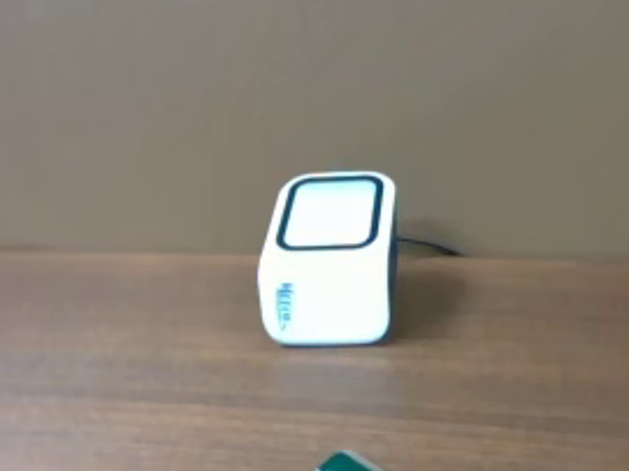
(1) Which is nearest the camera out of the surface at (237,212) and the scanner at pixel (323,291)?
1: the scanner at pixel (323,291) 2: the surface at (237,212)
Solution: 1
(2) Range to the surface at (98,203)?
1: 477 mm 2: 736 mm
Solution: 2
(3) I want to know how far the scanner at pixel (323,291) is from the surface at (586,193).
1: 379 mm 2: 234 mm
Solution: 2
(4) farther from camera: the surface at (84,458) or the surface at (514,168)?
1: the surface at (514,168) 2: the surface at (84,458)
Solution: 1
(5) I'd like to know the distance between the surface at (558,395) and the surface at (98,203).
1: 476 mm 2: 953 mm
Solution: 1
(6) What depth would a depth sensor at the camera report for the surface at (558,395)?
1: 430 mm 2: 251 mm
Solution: 1
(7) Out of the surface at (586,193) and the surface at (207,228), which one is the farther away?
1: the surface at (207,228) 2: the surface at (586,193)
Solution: 1
